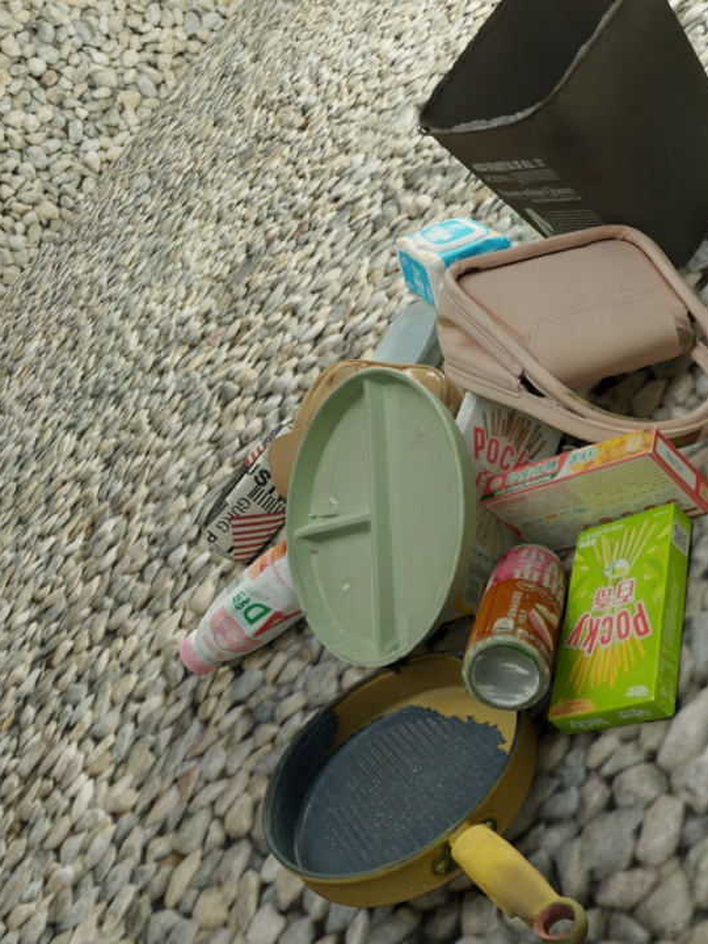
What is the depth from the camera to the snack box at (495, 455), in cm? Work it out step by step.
Edge pixels: (547, 425), (492, 560)
Physical span across the line of sight ≈ 11.8 cm
Span in the image = √((547 - 492)² + (560 - 425)²) = 146 px
Focal length ≈ 1200 px
Depth = focal length · physical span / span in the image = 1200 · 11.8 / 146 = 97.0 cm
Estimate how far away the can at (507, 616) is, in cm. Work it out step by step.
Edge pixels: (528, 543), (499, 709)
Physical span across the line of sight ≈ 11.6 cm
Span in the image = √((528 - 499)² + (709 - 543)²) = 169 px
Depth = focal length · physical span / span in the image = 1200 · 11.6 / 169 = 82.4 cm
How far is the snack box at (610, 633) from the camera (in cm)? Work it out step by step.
Edge pixels: (631, 516), (610, 728)
Physical span across the line of sight ≈ 14.6 cm
Span in the image = √((631 - 610)² + (728 - 516)²) = 213 px
Depth = focal length · physical span / span in the image = 1200 · 14.6 / 213 = 82.3 cm
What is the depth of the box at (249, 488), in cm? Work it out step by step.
Edge pixels: (291, 424), (206, 541)
Physical span across the line of sight ≈ 15.0 cm
Span in the image = √((291 - 206)² + (541 - 424)²) = 145 px
Depth = focal length · physical span / span in the image = 1200 · 15.0 / 145 = 124.1 cm
